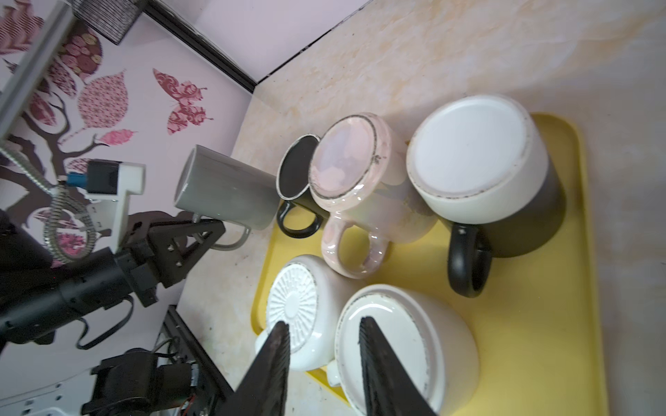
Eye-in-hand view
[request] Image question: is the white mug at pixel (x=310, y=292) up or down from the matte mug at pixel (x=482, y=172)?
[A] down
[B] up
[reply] [A]
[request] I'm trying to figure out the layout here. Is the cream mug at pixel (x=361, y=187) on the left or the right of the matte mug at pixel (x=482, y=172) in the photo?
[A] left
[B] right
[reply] [A]
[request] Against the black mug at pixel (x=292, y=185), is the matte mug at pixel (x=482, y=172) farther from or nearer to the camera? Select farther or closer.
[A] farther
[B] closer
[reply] [B]
